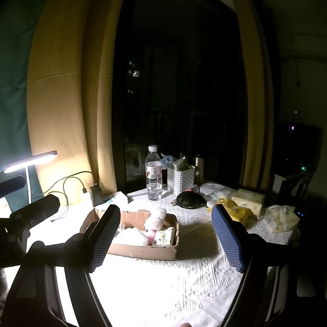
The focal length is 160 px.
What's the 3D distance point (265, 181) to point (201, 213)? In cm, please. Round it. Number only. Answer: 68
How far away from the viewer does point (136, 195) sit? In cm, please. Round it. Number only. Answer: 67
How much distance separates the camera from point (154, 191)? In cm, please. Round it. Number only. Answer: 62
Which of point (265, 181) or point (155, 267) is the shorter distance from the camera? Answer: point (155, 267)
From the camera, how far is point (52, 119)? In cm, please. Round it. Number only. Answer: 38
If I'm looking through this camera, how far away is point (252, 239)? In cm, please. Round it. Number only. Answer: 7
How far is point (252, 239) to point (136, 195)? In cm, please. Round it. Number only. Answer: 62
